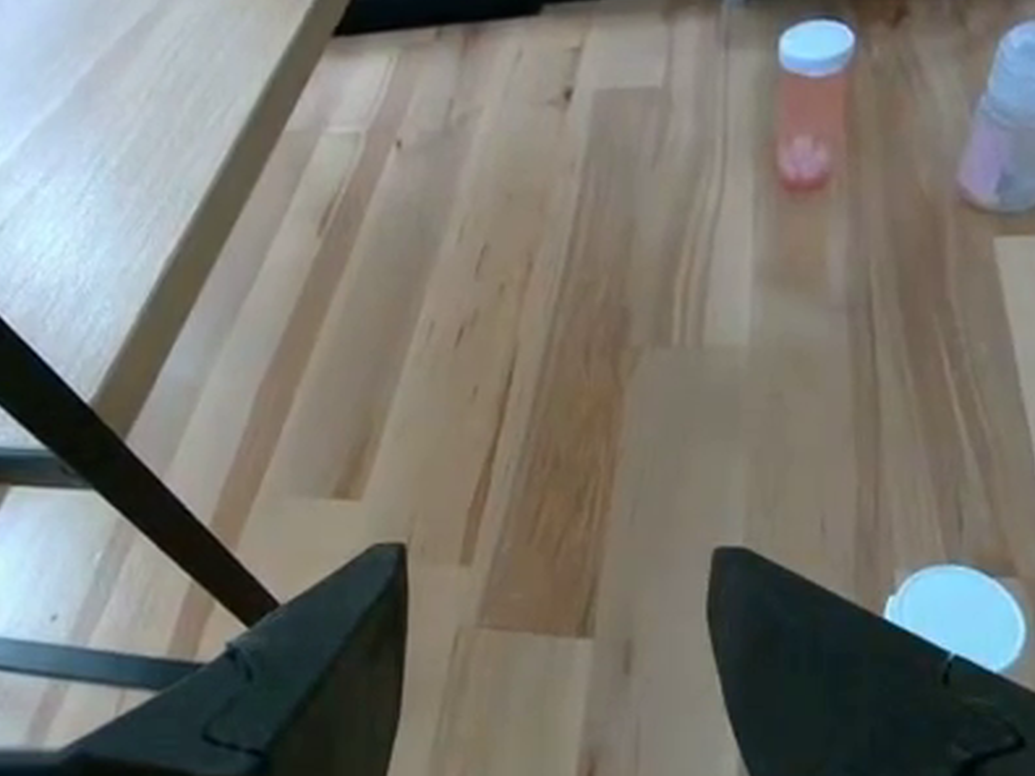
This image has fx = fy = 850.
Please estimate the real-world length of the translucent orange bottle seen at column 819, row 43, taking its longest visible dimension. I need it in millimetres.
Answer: 63mm
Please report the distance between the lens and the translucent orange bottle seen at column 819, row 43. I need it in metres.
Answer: 0.309m
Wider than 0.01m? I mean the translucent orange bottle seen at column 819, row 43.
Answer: yes
